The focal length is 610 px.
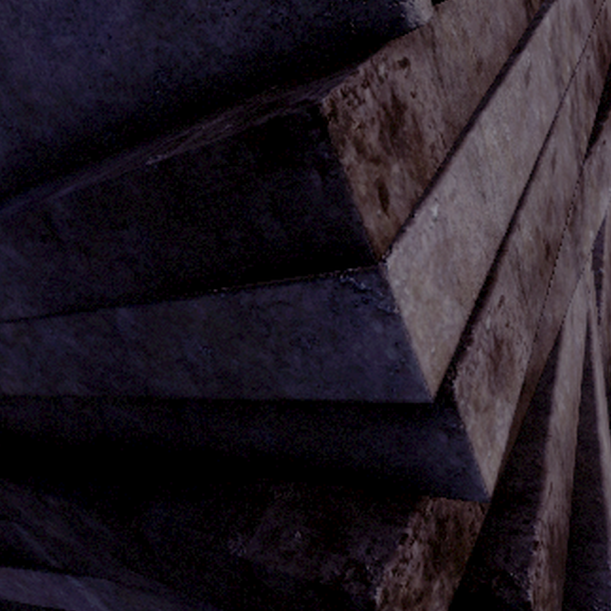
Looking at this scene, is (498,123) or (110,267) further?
(498,123)

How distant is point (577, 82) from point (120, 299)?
2180mm

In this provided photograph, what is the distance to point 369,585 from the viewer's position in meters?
1.26

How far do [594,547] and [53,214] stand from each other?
1.76 metres

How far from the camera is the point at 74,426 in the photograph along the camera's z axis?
78.0 inches

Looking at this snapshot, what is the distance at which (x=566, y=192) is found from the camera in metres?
2.30

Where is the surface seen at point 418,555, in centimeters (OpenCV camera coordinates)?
(24, 56, 138)

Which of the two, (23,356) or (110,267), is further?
(23,356)

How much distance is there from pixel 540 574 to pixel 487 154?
104 cm

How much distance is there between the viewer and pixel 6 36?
66.9 inches

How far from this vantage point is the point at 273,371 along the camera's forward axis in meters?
1.35

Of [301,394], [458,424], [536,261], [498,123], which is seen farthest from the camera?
[536,261]

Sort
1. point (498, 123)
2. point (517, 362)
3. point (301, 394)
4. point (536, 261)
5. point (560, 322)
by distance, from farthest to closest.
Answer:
point (560, 322)
point (536, 261)
point (498, 123)
point (517, 362)
point (301, 394)

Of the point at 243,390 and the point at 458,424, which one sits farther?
the point at 243,390

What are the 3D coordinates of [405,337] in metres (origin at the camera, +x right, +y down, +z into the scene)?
(0.18, 0.06, 1.13)

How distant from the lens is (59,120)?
5.90 ft

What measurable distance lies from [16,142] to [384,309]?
4.93 ft

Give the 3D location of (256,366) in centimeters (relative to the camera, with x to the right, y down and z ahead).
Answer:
(-12, 14, 136)

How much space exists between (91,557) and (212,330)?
1.51m

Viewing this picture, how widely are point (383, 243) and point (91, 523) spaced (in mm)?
1385

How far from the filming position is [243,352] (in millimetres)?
1352

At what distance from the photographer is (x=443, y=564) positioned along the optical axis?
4.82 ft

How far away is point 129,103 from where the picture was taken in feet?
5.38
